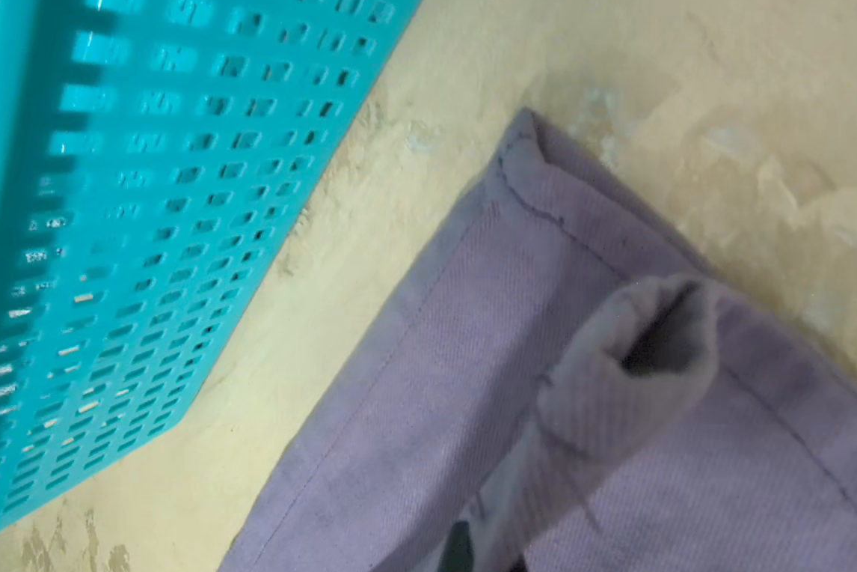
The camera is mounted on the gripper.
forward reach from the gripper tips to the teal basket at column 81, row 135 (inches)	1.6
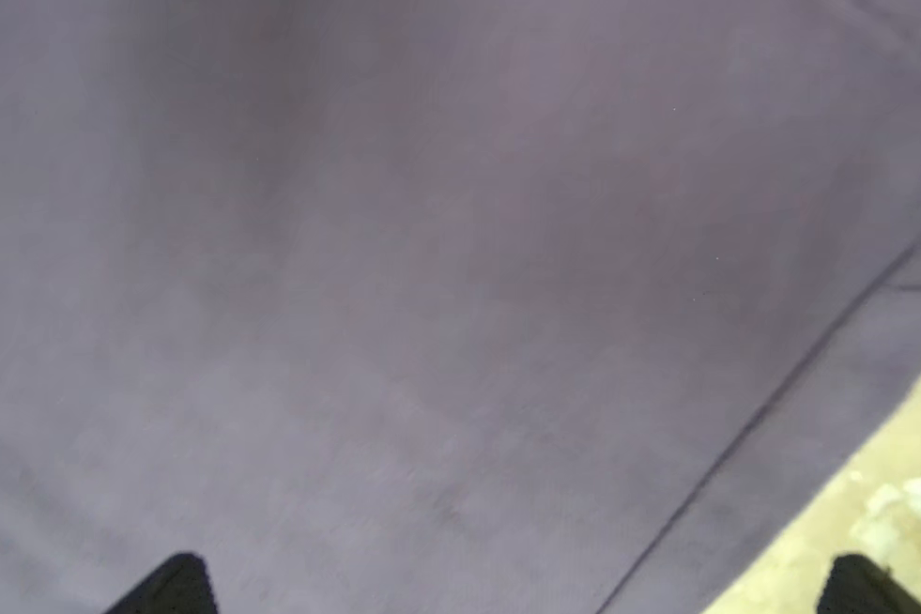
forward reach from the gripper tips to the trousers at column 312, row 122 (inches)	2.8
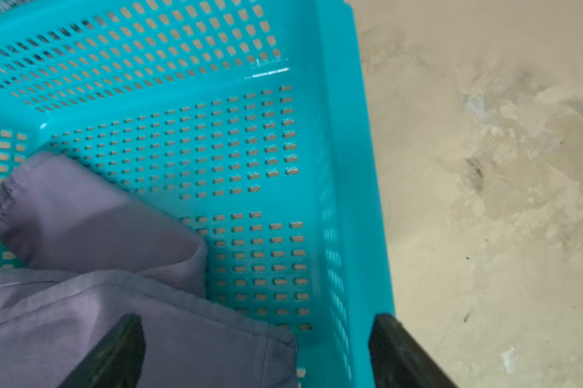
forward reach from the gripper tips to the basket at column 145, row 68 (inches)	8.3
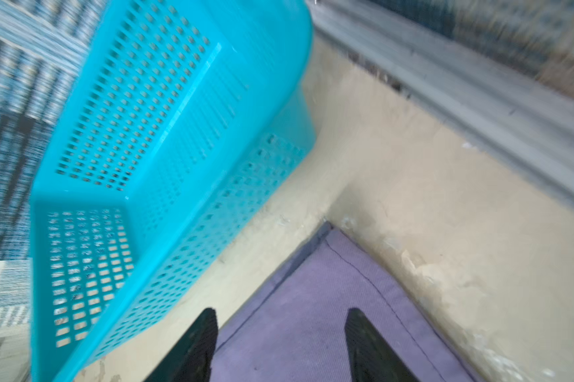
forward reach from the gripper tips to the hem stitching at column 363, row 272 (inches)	2.4
